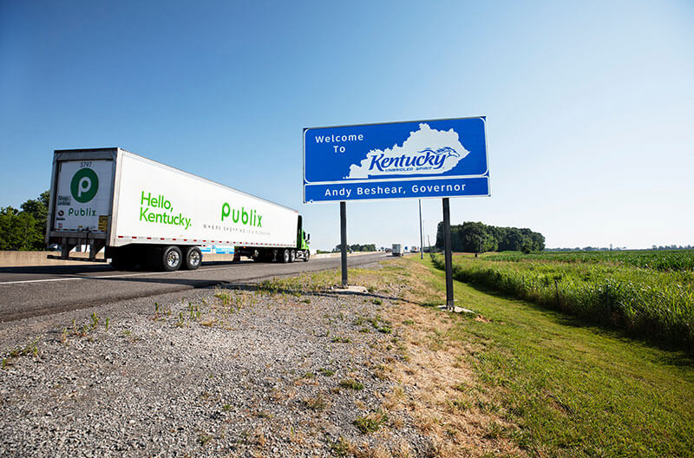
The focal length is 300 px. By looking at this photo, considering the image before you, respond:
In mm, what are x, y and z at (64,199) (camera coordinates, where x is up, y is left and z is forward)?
(1129, 10971, 11789)

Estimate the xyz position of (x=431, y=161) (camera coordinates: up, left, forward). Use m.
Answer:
(2.19, -2.76, 9.90)

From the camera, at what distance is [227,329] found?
16.3ft

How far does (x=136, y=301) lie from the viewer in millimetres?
6246

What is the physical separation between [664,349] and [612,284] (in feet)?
12.3

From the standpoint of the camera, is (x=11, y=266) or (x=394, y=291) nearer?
(x=394, y=291)

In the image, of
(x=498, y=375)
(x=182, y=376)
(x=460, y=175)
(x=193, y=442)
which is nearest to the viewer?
(x=193, y=442)

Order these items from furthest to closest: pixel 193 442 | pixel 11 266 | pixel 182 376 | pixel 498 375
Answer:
pixel 11 266 → pixel 498 375 → pixel 182 376 → pixel 193 442

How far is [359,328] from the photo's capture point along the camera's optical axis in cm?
589

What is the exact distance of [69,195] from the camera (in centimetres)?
1172

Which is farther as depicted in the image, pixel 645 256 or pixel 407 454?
pixel 645 256

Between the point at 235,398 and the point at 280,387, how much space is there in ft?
1.61

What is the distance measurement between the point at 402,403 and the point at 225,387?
6.30 feet

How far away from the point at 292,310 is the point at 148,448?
14.5 ft

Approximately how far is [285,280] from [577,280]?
532 inches

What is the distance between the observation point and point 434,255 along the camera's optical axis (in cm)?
7675

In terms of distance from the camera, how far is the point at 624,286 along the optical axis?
10188 mm

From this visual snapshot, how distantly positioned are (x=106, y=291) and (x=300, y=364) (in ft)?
20.5

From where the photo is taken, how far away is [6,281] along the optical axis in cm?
838

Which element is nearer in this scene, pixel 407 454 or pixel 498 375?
pixel 407 454

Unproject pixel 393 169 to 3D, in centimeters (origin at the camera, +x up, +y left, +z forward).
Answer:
(198, -155, 1012)

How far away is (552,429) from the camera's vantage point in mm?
3350

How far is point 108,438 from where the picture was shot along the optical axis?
2303mm
